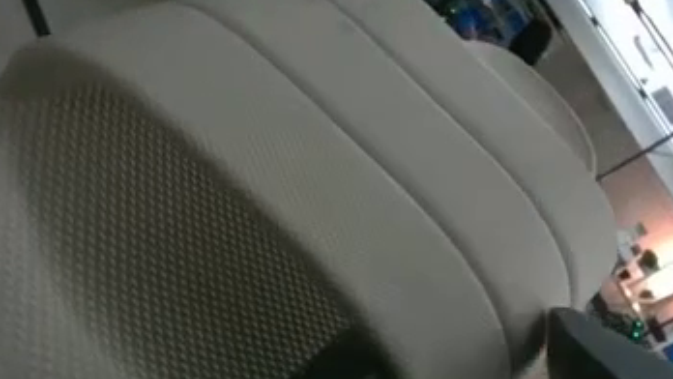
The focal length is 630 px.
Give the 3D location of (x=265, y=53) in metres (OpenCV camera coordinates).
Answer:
(-0.012, -0.024, 0.114)

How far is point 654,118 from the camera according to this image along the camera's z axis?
174.48 inches

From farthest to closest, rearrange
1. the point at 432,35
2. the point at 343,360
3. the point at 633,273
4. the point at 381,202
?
the point at 633,273
the point at 432,35
the point at 381,202
the point at 343,360

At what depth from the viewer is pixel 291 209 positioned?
0.10 metres

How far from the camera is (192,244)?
0.10 meters

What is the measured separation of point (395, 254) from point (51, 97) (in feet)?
0.20

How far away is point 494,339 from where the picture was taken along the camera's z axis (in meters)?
0.10

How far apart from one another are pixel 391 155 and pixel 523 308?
35mm

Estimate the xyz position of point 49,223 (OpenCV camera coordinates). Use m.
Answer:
(-0.044, 0.005, 0.104)

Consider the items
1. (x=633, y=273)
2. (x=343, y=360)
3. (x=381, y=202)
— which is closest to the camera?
(x=343, y=360)

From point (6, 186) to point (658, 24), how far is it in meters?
5.08

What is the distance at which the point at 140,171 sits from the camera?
0.10m

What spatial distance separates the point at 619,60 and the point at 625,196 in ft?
3.50

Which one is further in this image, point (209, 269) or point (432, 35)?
point (432, 35)

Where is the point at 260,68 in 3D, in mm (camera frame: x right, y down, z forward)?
(-12, -20, 112)

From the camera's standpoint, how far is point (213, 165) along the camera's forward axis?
0.10 meters

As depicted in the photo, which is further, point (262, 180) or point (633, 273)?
point (633, 273)

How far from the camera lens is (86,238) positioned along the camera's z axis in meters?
0.10

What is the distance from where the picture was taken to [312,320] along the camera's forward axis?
0.09 meters

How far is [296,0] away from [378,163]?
40 mm

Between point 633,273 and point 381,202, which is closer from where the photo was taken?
point 381,202

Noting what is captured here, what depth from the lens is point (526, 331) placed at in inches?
4.11

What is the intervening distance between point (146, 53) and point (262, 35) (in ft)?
0.07
